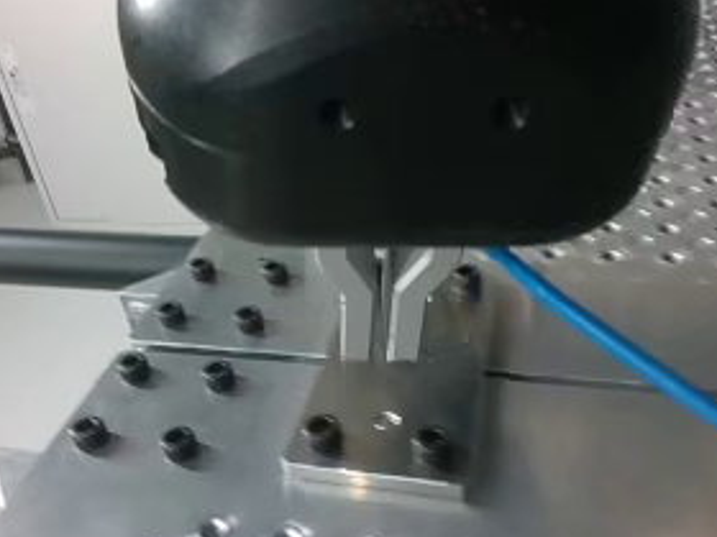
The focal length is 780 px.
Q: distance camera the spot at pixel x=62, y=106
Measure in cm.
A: 163.7 cm
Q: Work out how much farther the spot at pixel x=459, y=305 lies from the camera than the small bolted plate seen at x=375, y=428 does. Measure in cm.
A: 4.6 cm
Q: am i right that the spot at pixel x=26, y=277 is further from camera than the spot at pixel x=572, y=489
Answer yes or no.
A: Yes
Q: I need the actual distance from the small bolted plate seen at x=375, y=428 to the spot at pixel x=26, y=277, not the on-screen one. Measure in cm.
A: 25.7 cm
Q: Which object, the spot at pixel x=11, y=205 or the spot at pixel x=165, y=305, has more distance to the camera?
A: The spot at pixel x=11, y=205
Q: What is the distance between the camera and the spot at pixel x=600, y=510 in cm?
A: 19.0 cm
